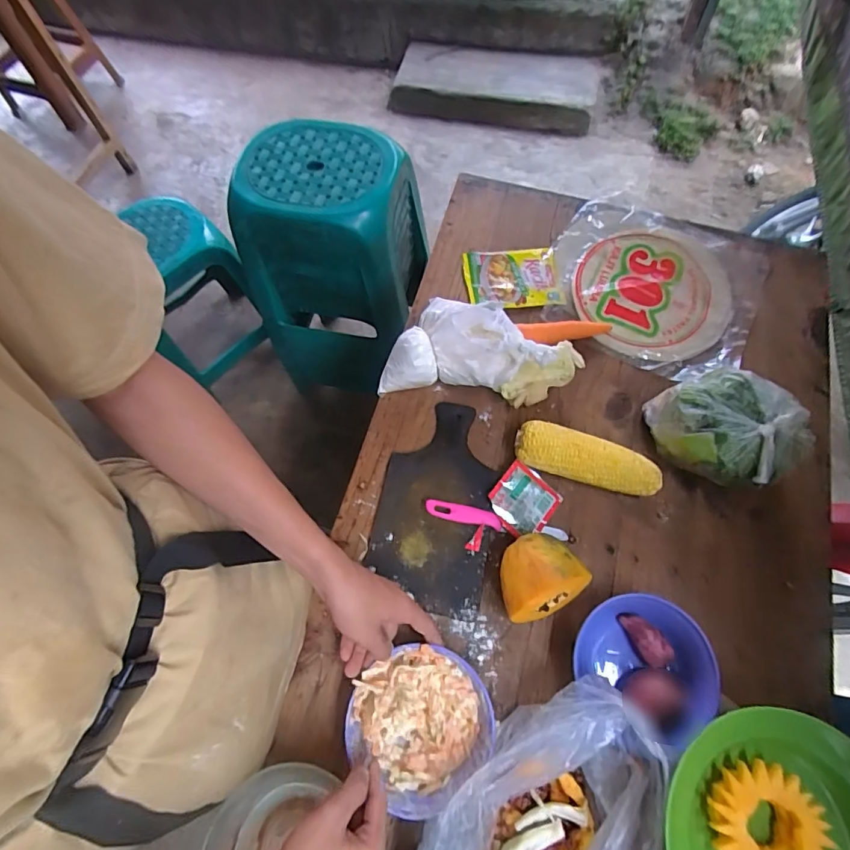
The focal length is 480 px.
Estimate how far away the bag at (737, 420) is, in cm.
57.9
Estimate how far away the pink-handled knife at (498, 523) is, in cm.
58.1
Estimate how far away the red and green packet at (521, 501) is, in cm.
58.8
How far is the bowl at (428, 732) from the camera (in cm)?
48.6
